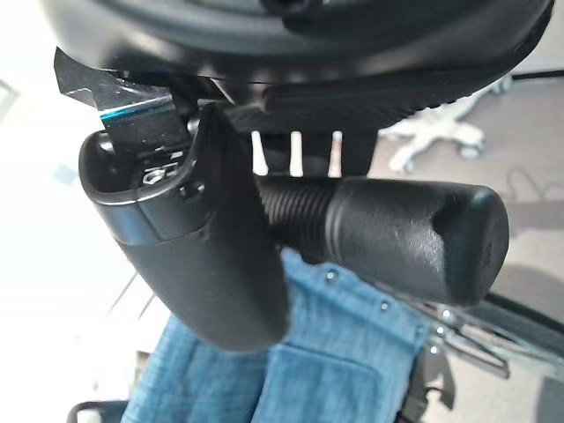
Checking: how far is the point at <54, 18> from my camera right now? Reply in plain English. Approximately 49 mm.
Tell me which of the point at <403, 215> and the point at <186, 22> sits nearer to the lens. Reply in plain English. The point at <186, 22>.
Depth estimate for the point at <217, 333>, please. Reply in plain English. Maybe 86 mm.
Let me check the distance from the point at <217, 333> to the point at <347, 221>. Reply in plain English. Just about 55 mm.
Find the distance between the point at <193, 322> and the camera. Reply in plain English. The camera is 82 mm from the point at <193, 322>.
